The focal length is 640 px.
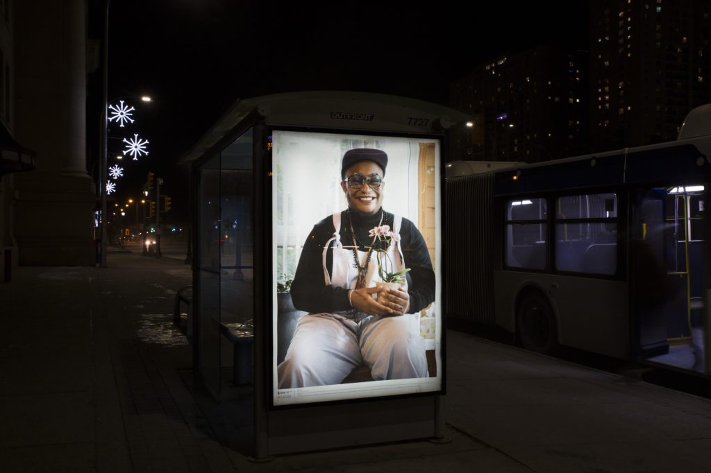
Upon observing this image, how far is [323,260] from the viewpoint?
4.68 meters

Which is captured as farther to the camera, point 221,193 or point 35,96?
point 35,96

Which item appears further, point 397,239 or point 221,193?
point 221,193

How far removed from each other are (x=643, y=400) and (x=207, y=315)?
469cm

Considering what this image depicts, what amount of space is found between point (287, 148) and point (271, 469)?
228cm

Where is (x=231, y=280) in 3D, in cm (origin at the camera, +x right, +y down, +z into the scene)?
(-130, 46, 669)

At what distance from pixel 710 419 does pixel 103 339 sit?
825 centimetres

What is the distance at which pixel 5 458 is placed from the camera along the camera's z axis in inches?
181

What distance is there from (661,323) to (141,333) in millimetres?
7998

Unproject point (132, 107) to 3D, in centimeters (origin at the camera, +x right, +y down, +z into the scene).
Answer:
(-1146, -661, 3272)

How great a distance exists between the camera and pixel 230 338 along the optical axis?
609 centimetres

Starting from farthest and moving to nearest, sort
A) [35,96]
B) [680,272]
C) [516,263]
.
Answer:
[35,96], [516,263], [680,272]

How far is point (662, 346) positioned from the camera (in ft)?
26.3

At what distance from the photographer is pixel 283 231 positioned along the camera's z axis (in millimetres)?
4586

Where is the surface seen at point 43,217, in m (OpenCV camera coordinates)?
(-14.39, -0.88, 29.39)

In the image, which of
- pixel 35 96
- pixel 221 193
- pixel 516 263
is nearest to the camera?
pixel 221 193

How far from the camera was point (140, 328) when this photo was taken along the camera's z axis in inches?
446

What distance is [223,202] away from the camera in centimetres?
629

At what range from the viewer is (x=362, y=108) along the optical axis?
4777 millimetres

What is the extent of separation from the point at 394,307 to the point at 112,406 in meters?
3.08

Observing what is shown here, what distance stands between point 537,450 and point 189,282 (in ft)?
58.1

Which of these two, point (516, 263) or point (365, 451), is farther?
point (516, 263)

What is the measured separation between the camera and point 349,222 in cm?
473
